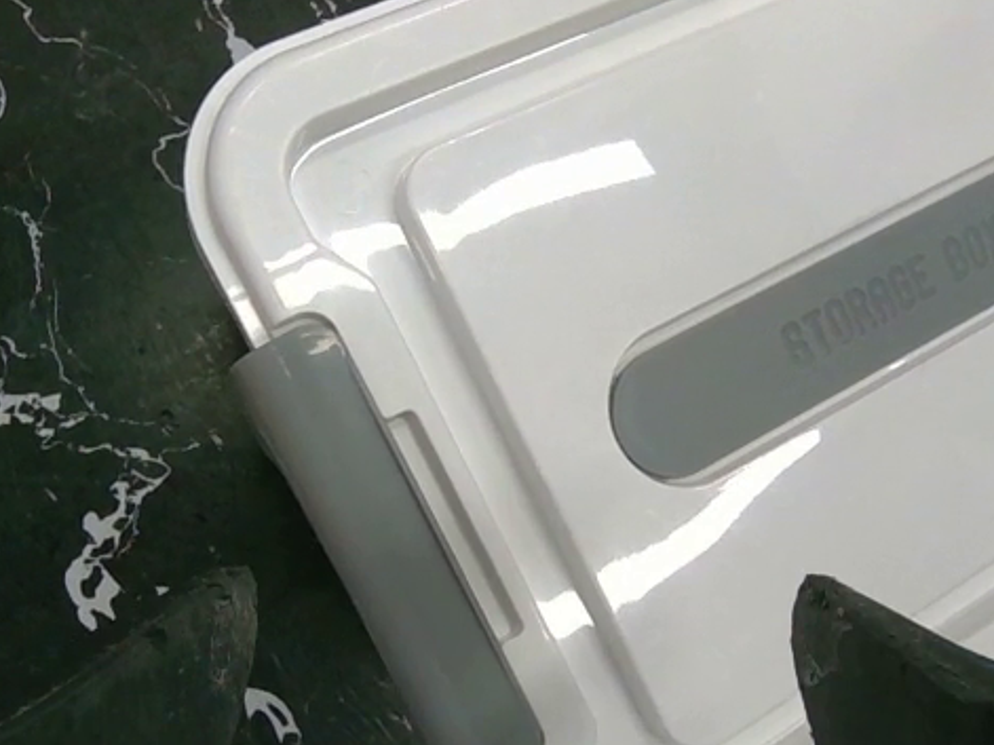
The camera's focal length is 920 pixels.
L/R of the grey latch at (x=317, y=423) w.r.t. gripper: left
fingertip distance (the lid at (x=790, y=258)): 11.5 centimetres
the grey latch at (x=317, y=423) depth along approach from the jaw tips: 4.5 centimetres
